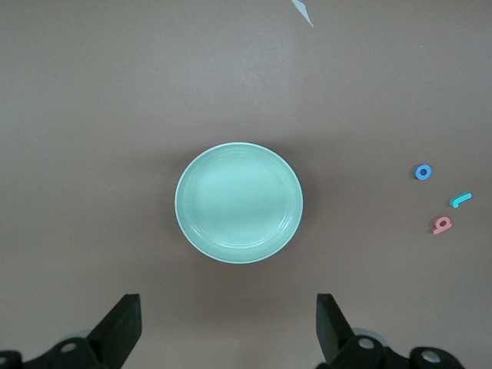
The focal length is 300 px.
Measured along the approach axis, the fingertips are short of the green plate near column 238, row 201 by 31.8 cm.
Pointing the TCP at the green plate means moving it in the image up.
